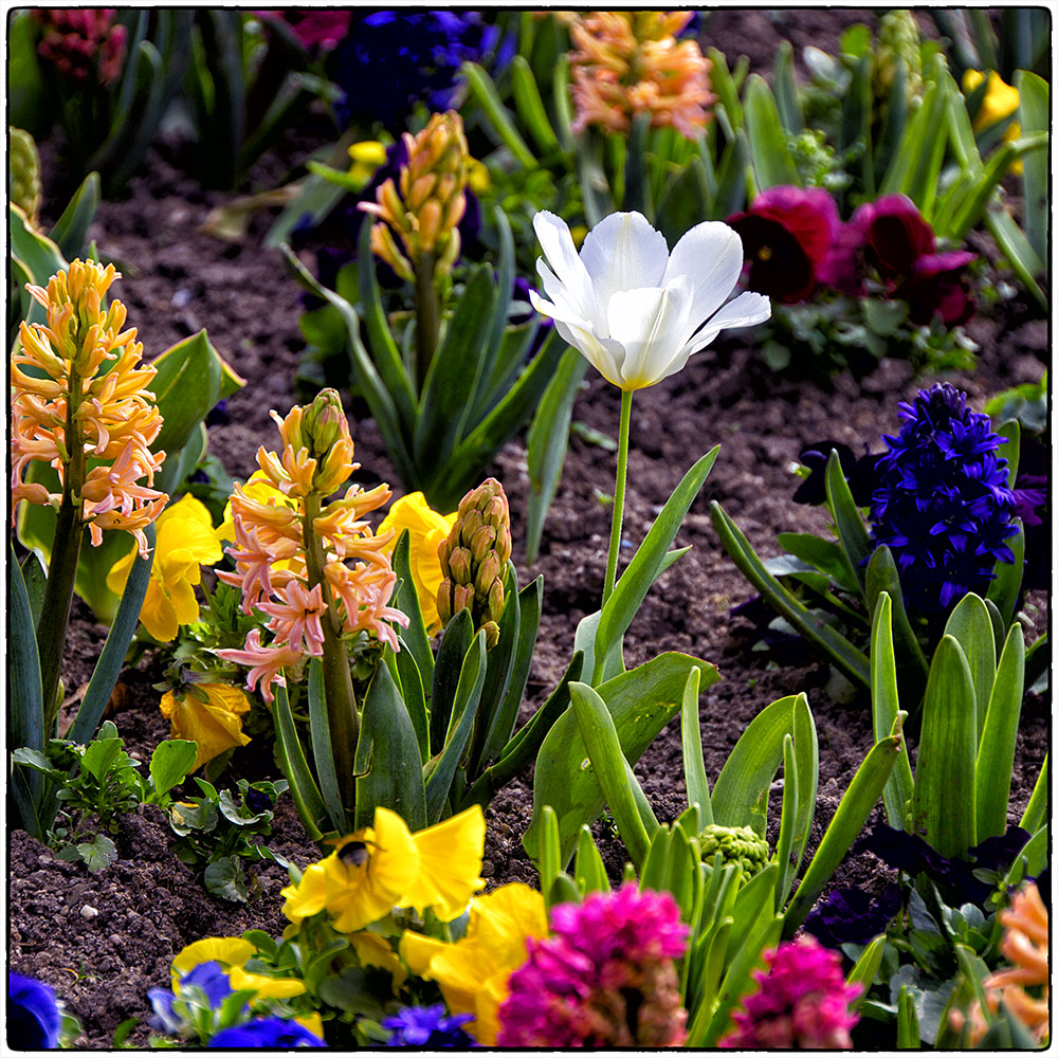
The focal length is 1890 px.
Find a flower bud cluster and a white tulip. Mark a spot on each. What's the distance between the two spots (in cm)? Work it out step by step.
Flower bud cluster: pixel (308, 546), depth ~ 68.0 cm
White tulip: pixel (641, 293), depth ~ 71.0 cm
Offset in the image plane ~ 15.4 cm
Depth offset = 71.0 - 68.0 = 3.0 cm
Distance = sqrt(offset in the image plane**2 + depth offset**2) = sqrt(15.4**2 + 3.0**2) = 15.7 cm
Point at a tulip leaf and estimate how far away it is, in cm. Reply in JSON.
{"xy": [644, 569], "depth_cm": 76.7}
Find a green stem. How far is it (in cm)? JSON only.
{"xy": [62, 564], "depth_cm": 76.1}
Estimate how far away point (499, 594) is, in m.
0.748
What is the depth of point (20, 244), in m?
0.956
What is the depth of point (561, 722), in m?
0.747
